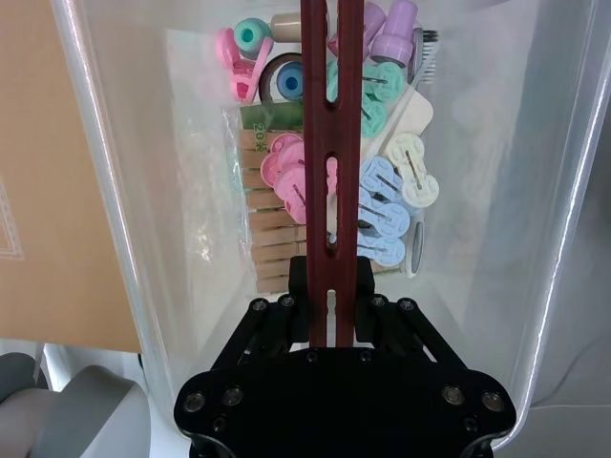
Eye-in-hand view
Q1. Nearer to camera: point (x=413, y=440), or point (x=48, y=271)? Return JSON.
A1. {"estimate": "point (x=413, y=440)"}

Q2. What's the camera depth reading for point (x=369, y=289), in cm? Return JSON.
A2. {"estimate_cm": 15.8}

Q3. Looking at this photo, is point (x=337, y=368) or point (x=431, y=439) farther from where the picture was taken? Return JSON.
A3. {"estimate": "point (x=337, y=368)"}

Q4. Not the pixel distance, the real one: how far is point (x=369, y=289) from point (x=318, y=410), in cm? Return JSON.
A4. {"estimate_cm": 6.4}

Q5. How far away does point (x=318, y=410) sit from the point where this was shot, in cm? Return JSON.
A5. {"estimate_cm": 10.5}

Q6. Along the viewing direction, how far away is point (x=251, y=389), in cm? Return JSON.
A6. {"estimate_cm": 11.1}

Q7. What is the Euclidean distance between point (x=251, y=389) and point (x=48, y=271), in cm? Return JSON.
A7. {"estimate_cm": 48.3}

